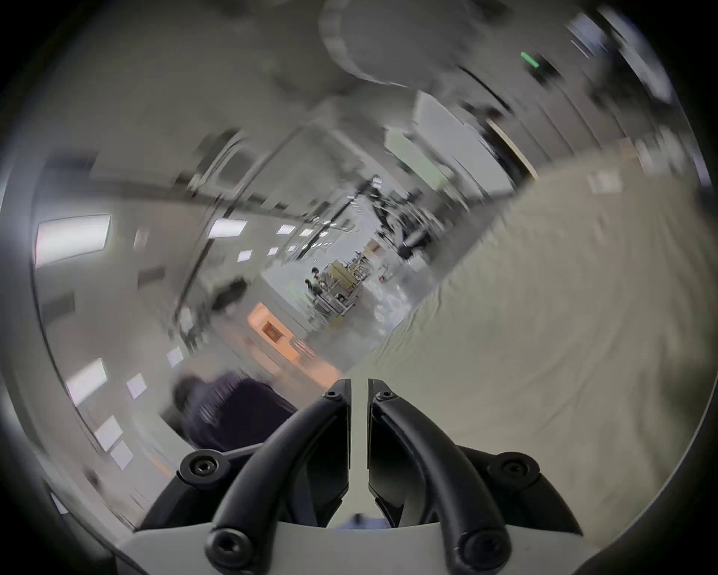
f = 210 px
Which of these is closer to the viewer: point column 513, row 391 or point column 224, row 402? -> Point column 513, row 391.
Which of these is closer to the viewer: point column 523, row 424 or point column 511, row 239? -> Point column 523, row 424.
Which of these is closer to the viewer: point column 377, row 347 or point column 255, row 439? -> Point column 255, row 439.
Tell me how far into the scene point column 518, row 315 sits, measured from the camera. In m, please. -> 0.385 metres.
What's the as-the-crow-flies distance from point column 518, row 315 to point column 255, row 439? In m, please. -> 0.855 metres.
